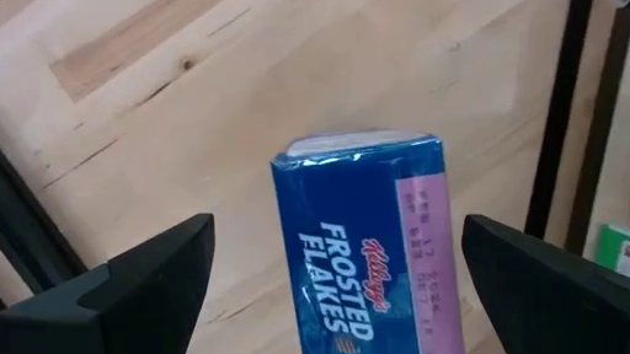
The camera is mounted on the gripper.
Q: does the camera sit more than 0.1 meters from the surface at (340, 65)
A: yes
